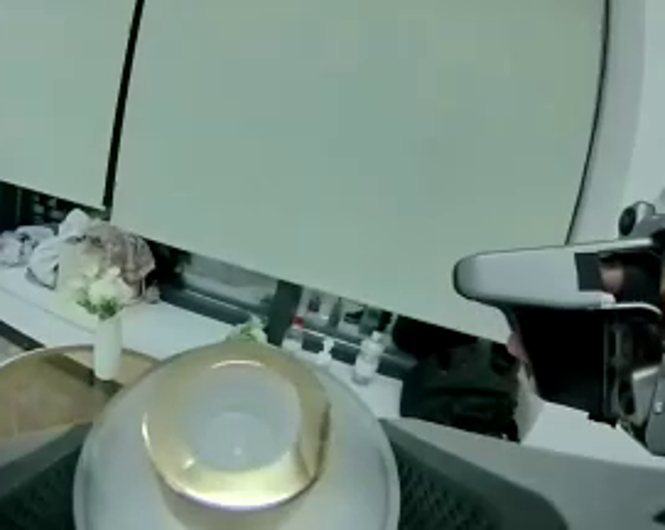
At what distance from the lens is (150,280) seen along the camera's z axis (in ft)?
4.982

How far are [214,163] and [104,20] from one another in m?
0.871

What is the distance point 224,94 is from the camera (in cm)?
127.6

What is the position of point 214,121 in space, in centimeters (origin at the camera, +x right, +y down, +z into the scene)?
(-43.2, -55.2, 130.0)

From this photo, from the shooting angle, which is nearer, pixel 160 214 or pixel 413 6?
pixel 413 6

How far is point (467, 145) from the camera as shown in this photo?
124.3 centimetres

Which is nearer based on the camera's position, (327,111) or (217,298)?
(327,111)

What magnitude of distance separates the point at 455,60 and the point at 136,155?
1275 millimetres

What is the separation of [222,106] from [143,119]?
0.358 meters

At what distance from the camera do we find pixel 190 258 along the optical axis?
1818mm

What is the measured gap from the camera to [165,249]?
1.717 metres

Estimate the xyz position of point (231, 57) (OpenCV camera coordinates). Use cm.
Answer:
(-35.0, -78.7, 124.3)

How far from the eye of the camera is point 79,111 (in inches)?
52.24

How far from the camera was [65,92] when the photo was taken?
1314mm

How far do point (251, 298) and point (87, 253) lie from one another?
80.6 centimetres

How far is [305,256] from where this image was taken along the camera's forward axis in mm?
1373

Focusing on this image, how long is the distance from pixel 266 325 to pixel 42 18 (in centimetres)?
186.2

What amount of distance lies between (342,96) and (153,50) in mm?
805

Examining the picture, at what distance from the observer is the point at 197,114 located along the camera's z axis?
1299 millimetres

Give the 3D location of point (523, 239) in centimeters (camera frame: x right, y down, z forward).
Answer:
(67.1, -8.4, 128.8)
